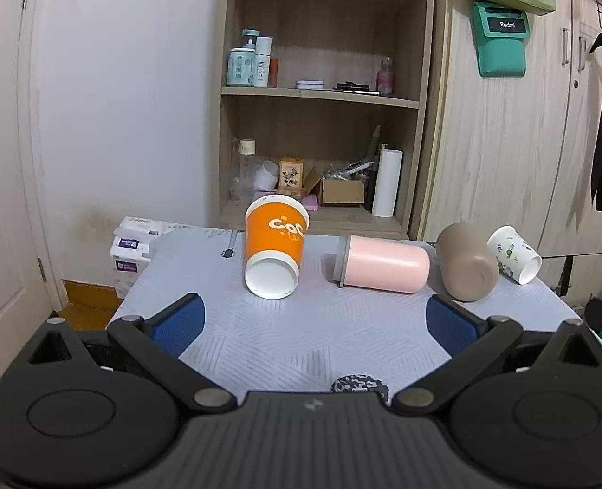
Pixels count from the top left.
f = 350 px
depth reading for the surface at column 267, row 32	86 centimetres
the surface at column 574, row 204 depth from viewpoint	75 centimetres
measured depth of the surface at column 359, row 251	40 centimetres
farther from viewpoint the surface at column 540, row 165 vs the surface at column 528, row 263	the surface at column 540, row 165
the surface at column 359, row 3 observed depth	80 centimetres
